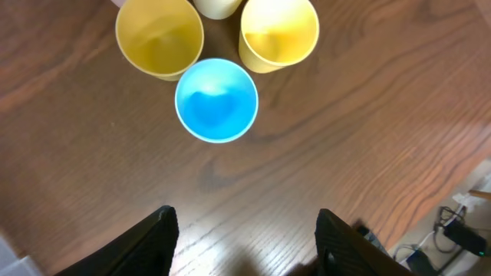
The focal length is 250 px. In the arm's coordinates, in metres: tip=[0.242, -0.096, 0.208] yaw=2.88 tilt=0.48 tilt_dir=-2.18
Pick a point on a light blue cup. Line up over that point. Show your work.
Light blue cup: at (217, 100)
Where the gripper would land: (213, 168)
Gap right in the image: about 0.004 m
Gap up in the image: about 0.083 m
Image right, in the arm's axes = (cos(yaw), sin(yaw)) = (cos(2.88), sin(2.88)) = (-0.966, 0.259)
Image up, in the arm's axes = (-sin(yaw), cos(yaw)) = (-0.259, -0.966)
Move = gap right * image right + gap up * image up = 0.004 * (-0.966, 0.259) + 0.083 * (-0.259, -0.966) = (-0.025, -0.079) m
Target = tip + move = (0.242, -0.096) + (-0.025, -0.079) = (0.217, -0.175) m
Length of the move = sqrt((-0.025)^2 + (-0.079)^2) = 0.083 m
Already lined up (within 0.02 m)? 0.083 >= 0.02, so no
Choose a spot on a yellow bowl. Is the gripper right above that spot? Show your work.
Yellow bowl: at (159, 25)
Where the gripper would land: (213, 168)
Gap right in the image: about -0.062 m
Gap up in the image: about 0.156 m
Image right, in the arm's axes = (cos(yaw), sin(yaw)) = (cos(2.88), sin(2.88)) = (-0.966, 0.259)
Image up, in the arm's axes = (-sin(yaw), cos(yaw)) = (-0.259, -0.966)
Move = gap right * image right + gap up * image up = -0.062 * (-0.966, 0.259) + 0.156 * (-0.259, -0.966) = (0.019, -0.167) m
Target = tip + move = (0.242, -0.096) + (0.019, -0.167) = (0.261, -0.263) m
Length of the move = sqrt(0.019^2 + (-0.167)^2) = 0.168 m
Lined up (within 0.02 m)? 0.168 >= 0.02, so no
